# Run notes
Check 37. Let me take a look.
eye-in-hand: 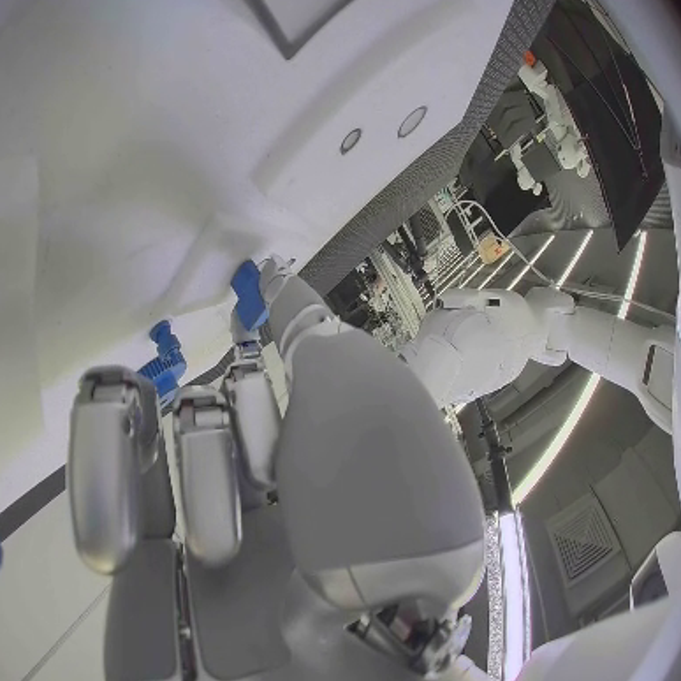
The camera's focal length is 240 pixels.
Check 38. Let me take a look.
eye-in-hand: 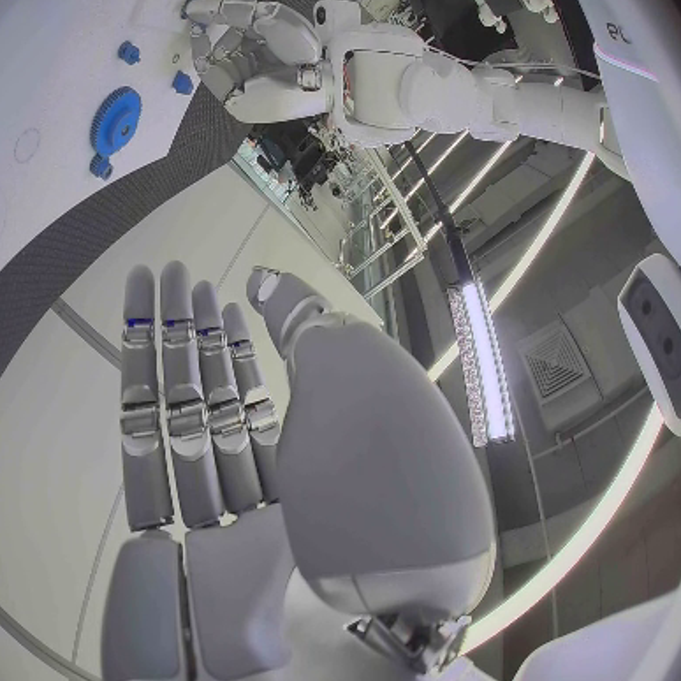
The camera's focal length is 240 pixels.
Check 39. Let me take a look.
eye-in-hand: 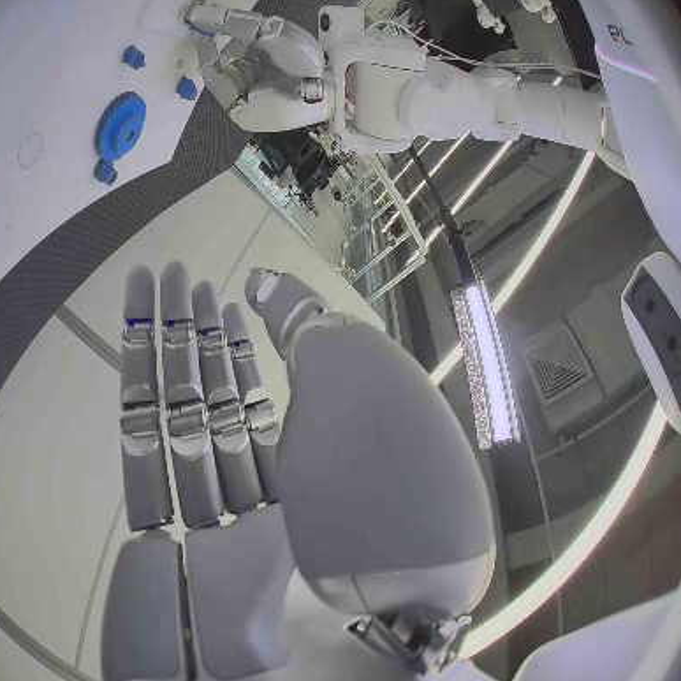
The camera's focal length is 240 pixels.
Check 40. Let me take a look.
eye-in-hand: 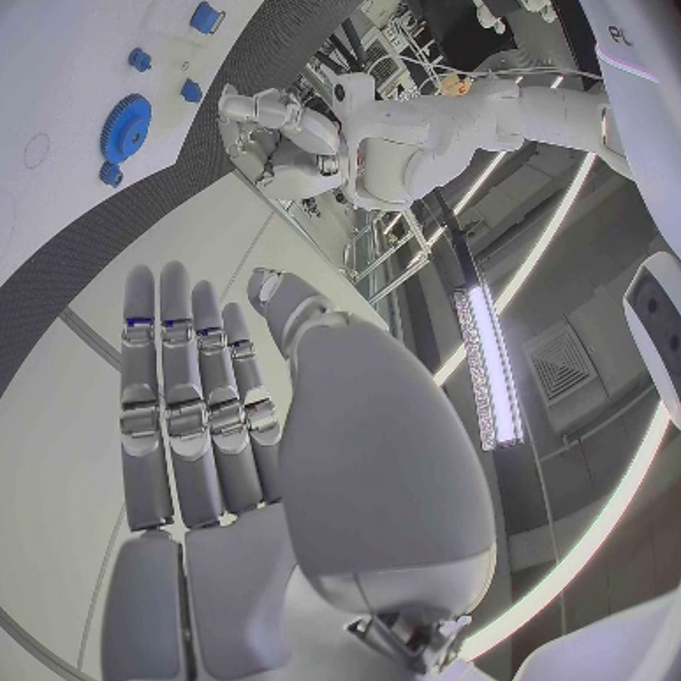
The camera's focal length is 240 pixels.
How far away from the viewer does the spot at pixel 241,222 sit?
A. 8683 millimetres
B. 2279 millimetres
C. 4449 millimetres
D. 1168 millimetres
D.
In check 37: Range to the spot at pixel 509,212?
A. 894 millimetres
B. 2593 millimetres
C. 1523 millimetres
B.
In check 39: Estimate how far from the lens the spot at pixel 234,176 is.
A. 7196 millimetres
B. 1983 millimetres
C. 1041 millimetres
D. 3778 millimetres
C.
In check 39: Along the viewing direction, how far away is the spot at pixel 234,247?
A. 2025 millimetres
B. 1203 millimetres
B.
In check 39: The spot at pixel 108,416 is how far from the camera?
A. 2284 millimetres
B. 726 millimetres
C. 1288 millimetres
B.
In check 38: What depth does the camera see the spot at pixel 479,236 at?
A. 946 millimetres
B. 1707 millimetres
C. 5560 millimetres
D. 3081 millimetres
D.
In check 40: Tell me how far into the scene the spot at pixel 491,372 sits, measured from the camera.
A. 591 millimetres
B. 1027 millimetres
A.
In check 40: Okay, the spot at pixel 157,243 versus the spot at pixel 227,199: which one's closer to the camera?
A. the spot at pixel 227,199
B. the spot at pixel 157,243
B.
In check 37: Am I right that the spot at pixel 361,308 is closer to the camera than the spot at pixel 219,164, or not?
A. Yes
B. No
B.
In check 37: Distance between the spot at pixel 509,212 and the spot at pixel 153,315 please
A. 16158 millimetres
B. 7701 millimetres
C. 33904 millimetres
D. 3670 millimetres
D.
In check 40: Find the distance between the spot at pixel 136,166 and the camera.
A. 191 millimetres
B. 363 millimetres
A.
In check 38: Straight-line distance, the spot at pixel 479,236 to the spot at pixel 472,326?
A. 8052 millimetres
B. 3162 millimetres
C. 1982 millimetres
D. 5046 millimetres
B.
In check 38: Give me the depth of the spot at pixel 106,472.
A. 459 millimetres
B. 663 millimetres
B.
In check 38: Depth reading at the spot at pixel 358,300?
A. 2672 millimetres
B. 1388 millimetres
B.
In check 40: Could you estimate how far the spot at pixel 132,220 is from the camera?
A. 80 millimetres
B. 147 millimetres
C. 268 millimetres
C.
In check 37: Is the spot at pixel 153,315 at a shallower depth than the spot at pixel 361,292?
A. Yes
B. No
A.
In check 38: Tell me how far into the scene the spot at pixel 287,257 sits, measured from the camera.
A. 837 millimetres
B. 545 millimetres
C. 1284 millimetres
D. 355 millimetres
C.
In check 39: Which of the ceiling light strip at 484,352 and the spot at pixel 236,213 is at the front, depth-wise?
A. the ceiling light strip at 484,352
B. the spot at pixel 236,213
A.
